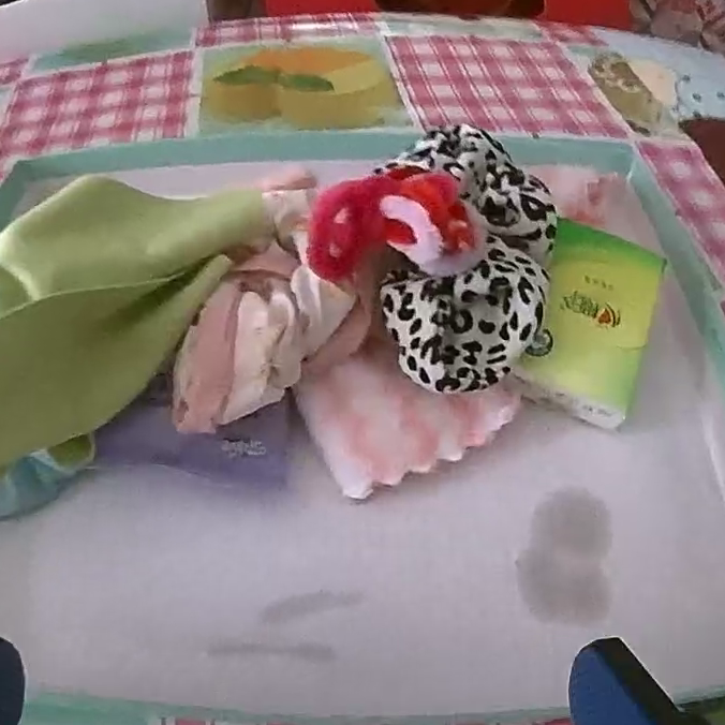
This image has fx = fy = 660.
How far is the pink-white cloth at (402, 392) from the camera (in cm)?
20.5
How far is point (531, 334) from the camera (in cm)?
17.8
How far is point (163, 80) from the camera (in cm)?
34.9
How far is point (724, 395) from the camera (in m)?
0.20
